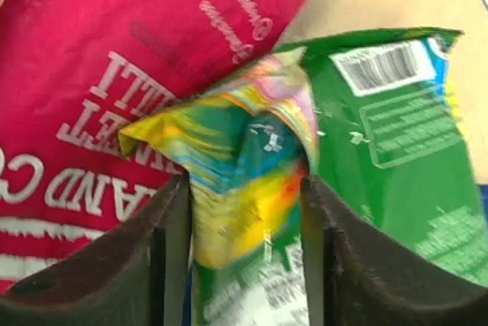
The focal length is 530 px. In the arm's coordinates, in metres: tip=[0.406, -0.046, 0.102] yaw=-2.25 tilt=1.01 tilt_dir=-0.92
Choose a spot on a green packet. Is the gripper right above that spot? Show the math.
Green packet: pixel (390, 165)
Where the gripper would land: (242, 186)
Error right in the picture: about 0.055 m
Error up in the picture: about 0.006 m
Picture right, in the arm's axes = (cos(yaw), sin(yaw)) = (cos(-2.25), sin(-2.25)) = (-0.628, -0.778)
Picture up, in the arm's axes = (-sin(yaw), cos(yaw)) = (0.778, -0.628)
Move = error right * picture right + error up * picture up = 0.055 * (-0.628, -0.778) + 0.006 * (0.778, -0.628) = (-0.030, -0.047) m
New position = tip + move = (0.406, -0.046) + (-0.030, -0.047) = (0.376, -0.093) m
Distance to move = sqrt((-0.030)^2 + (-0.047)^2) = 0.056 m
Lined up (within 0.02 m)? 0.056 >= 0.02, so no
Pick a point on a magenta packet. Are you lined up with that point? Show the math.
Magenta packet: pixel (148, 43)
Where the gripper would land: (242, 186)
Error right in the picture: about -0.030 m
Error up in the picture: about 0.036 m
Picture right, in the arm's axes = (cos(yaw), sin(yaw)) = (cos(-2.25), sin(-2.25)) = (-0.628, -0.778)
Picture up, in the arm's axes = (-sin(yaw), cos(yaw)) = (0.778, -0.628)
Move = error right * picture right + error up * picture up = -0.030 * (-0.628, -0.778) + 0.036 * (0.778, -0.628) = (0.047, 0.001) m
New position = tip + move = (0.406, -0.046) + (0.047, 0.001) = (0.453, -0.045) m
Distance to move = sqrt(0.047^2 + 0.001^2) = 0.047 m
Lined up (within 0.02 m)? 0.047 >= 0.02, so no
